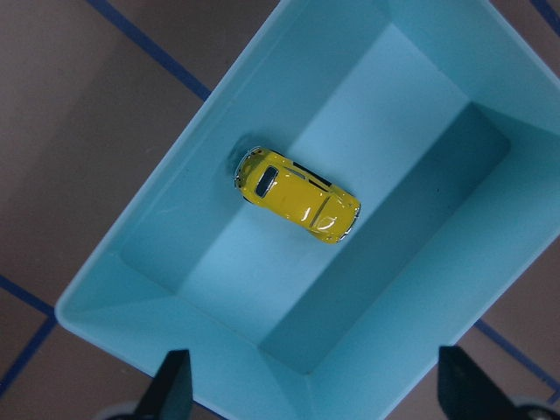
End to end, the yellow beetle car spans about 10.6 cm.
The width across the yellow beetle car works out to 4.5 cm.
